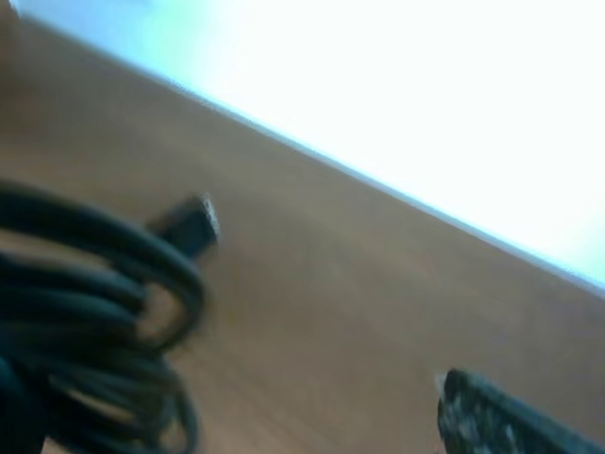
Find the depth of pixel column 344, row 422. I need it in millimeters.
405
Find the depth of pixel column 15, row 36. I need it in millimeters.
797
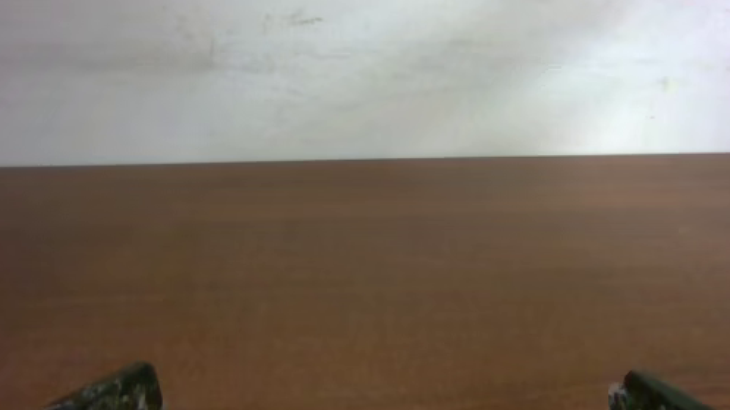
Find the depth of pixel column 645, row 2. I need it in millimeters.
543
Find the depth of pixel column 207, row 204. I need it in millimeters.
524
